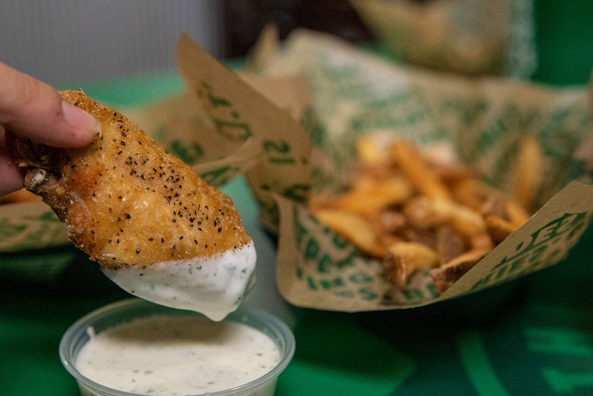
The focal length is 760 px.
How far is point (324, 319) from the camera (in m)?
0.306
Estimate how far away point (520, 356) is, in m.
0.285
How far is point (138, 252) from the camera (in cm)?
21.0
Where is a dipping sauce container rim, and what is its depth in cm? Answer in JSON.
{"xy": [148, 310], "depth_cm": 26.9}
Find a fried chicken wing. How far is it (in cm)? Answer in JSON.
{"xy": [144, 214], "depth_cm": 21.1}
